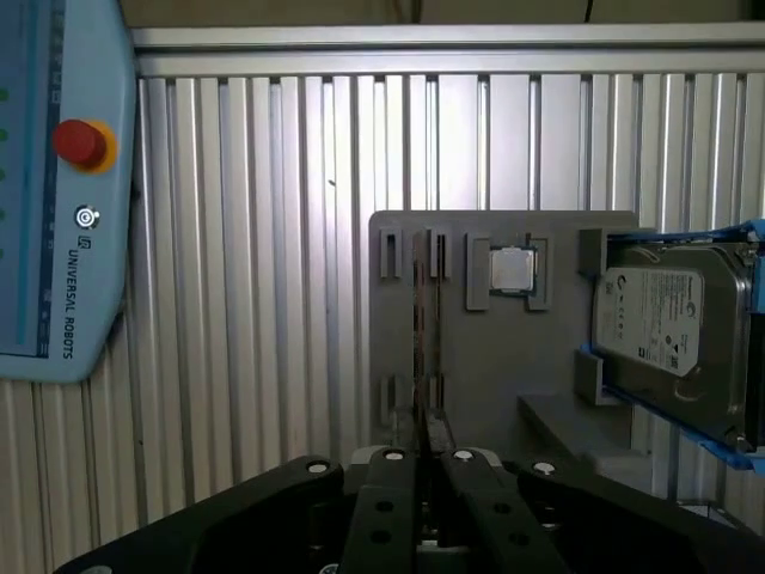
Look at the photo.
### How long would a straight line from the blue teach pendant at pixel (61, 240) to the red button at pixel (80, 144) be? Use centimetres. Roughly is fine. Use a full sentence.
In the real scene, the blue teach pendant at pixel (61, 240) and the red button at pixel (80, 144) are separated by 7 centimetres, point to point.

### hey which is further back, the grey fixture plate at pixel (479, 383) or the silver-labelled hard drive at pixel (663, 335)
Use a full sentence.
Depth comparison of the grey fixture plate at pixel (479, 383) and the silver-labelled hard drive at pixel (663, 335): the farther is the grey fixture plate.

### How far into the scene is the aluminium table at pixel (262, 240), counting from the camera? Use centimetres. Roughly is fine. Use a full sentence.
Looking through the camera, the aluminium table at pixel (262, 240) is about 37 centimetres away.

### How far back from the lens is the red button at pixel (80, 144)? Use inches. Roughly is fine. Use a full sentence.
The red button at pixel (80, 144) appears at a camera distance of 12 inches.

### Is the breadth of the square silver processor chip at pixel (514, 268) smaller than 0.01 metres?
Nope

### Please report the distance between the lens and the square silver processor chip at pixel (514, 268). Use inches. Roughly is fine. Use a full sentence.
Seen from the camera, the square silver processor chip at pixel (514, 268) lies at a depth of 14 inches.

